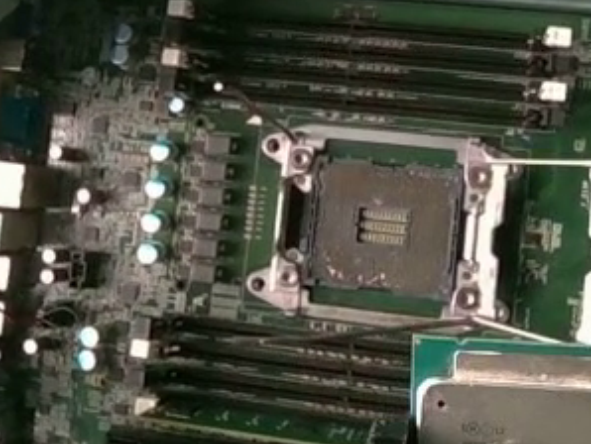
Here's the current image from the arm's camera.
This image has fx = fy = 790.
Q1. At what distance from the camera does pixel (x=143, y=417) appear (m)? Answer in JSON.
A1. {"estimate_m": 0.285}

Q2. how far away is pixel (x=258, y=193) from the camera in this shot
Answer in m. Answer in JSON.
A2. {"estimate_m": 0.300}

Q3. Say the depth of pixel (x=0, y=238). Answer in m. Answer in JSON.
A3. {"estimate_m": 0.299}

Q4. How far back from the lens is pixel (x=326, y=151) (m)? Answer in JSON.
A4. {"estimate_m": 0.295}

Q5. What's the z-distance of pixel (x=199, y=74) from the camera (m)? Answer in JSON.
A5. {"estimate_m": 0.298}

Q6. How far off is pixel (x=40, y=175) from whoever took this picture (m)? Answer in JSON.
A6. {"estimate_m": 0.305}

